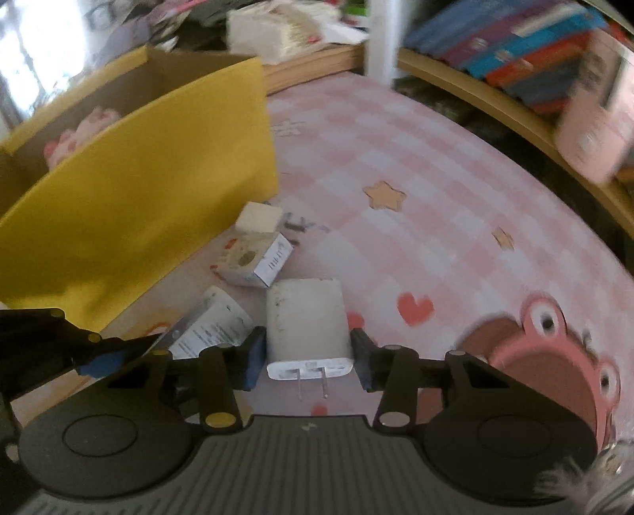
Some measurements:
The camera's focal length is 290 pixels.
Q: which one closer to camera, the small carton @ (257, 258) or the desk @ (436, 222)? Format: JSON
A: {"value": "small carton"}
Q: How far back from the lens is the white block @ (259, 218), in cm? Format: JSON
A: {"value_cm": 19.8}
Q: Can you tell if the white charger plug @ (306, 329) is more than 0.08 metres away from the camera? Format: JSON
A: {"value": true}
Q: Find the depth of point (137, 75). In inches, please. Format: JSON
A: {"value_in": 10.4}
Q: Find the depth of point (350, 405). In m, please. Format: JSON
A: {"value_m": 0.153}
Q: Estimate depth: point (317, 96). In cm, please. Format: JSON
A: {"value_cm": 34.7}
